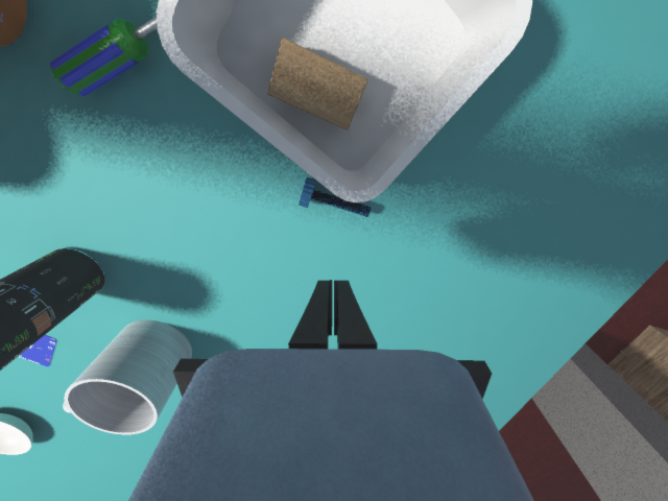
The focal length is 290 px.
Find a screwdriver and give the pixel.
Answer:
(102, 56)

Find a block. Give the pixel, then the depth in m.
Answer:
[315, 85], 0.186 m

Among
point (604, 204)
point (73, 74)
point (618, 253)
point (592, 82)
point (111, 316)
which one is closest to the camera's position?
point (73, 74)

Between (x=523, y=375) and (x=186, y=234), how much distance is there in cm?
42.3

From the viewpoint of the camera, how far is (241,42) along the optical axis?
198 millimetres

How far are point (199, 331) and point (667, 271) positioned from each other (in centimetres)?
198.5

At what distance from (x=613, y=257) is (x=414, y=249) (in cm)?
19.7

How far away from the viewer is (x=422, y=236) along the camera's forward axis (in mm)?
270

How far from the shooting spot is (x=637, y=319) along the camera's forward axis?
4.803 feet

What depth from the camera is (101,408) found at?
29.1 cm

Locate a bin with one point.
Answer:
(362,37)

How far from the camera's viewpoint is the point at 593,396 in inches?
38.10

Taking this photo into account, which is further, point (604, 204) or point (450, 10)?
point (604, 204)

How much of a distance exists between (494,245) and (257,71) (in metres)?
0.25

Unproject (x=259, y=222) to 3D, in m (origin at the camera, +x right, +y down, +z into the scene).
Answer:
(-0.069, -0.025, 0.263)

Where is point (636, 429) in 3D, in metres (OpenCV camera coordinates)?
(0.890, 0.527, 0.840)

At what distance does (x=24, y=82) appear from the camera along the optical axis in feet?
0.69

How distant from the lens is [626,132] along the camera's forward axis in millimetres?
228

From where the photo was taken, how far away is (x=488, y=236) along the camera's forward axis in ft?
0.89

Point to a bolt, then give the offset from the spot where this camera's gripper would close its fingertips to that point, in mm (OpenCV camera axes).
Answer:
(330, 199), offset (-3, -61, 90)

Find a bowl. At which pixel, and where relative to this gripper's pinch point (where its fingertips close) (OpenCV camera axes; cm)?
[13,436], offset (-45.6, 24.6, 25.8)

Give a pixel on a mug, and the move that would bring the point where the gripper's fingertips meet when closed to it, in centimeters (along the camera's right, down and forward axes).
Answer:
[134,368], offset (-18.5, 9.1, 11.7)

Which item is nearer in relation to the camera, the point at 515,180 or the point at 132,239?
the point at 515,180
